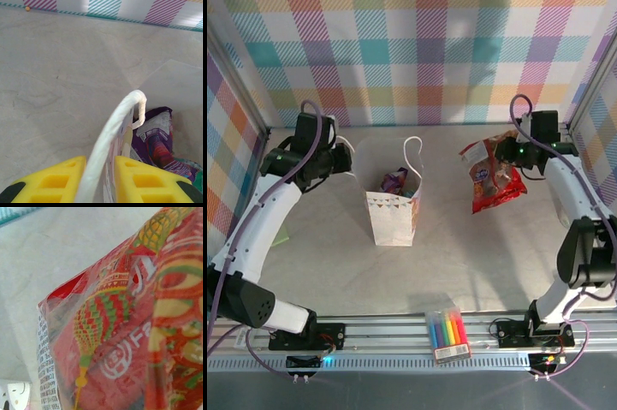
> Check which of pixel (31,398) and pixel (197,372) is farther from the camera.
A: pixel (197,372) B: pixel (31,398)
B
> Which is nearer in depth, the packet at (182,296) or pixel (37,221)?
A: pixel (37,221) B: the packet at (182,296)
B
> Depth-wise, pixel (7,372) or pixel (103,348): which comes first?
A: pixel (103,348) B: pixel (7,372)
A
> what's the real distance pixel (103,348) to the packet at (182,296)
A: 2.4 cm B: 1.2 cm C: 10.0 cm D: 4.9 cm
A
